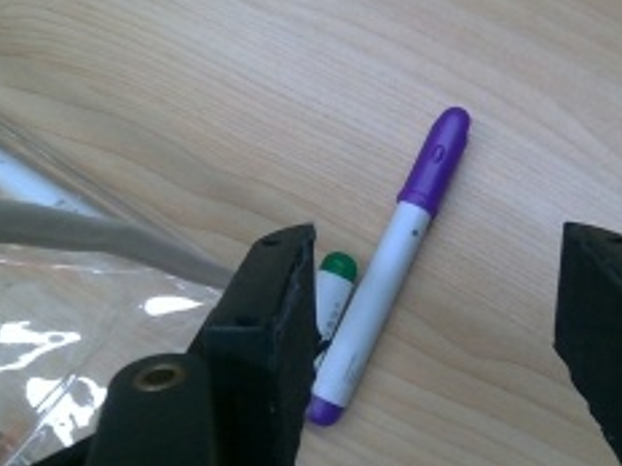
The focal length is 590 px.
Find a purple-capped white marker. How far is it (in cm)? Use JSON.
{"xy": [398, 255], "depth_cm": 22.8}
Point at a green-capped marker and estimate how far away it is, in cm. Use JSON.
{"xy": [336, 277], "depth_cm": 22.2}
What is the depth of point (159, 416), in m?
0.06
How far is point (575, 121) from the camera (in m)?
0.25
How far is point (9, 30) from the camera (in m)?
0.27
